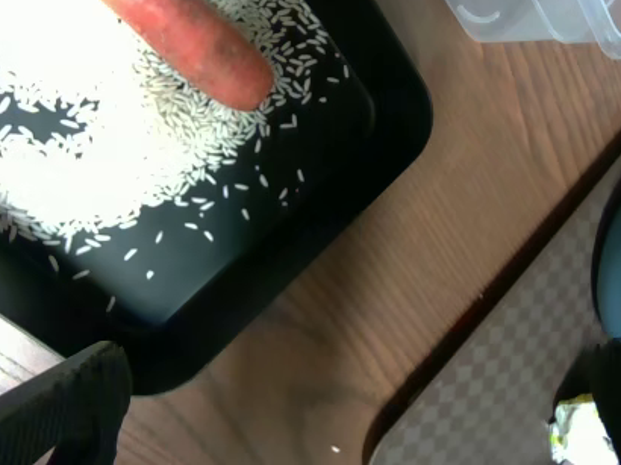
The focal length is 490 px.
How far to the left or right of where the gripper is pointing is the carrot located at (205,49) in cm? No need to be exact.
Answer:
6 centimetres left
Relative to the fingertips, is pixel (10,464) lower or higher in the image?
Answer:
lower
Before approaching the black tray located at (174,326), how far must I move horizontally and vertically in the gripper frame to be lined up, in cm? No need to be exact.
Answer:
9 centimetres left; 8 centimetres down
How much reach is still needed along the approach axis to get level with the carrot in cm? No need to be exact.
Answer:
13 centimetres
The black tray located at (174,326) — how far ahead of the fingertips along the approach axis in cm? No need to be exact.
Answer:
11 centimetres
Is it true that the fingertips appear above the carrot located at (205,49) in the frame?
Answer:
no
